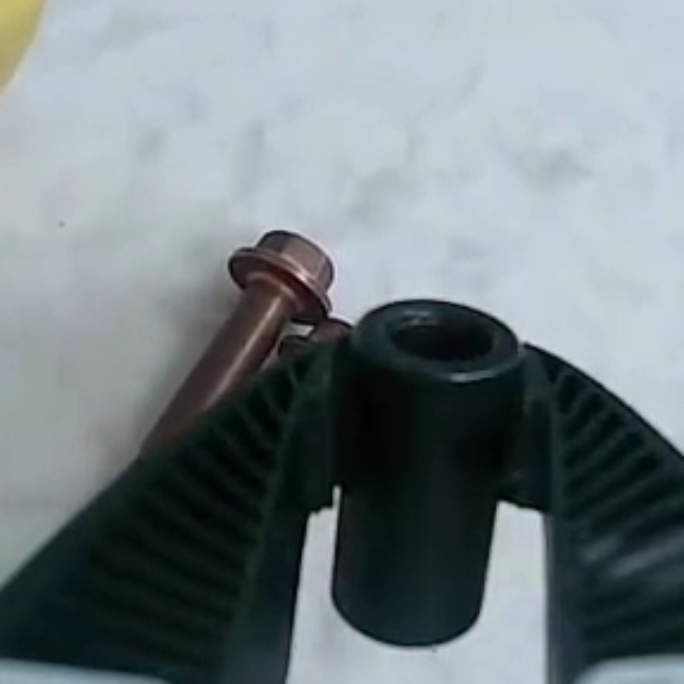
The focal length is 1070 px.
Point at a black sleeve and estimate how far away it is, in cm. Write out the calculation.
Position in the image: (421, 521)
Edges: (431, 645), (442, 303)
Span in pixels = sqrt((442 - 431)**2 + (645 - 303)**2) = 342 px
Actual span ~ 4.3 cm
Depth = focal length * actual span / span in pixels = 1070 * 4.3 / 342 = 13.5 cm
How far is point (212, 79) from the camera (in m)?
0.22
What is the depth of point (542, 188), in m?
0.24
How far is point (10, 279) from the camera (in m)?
0.19
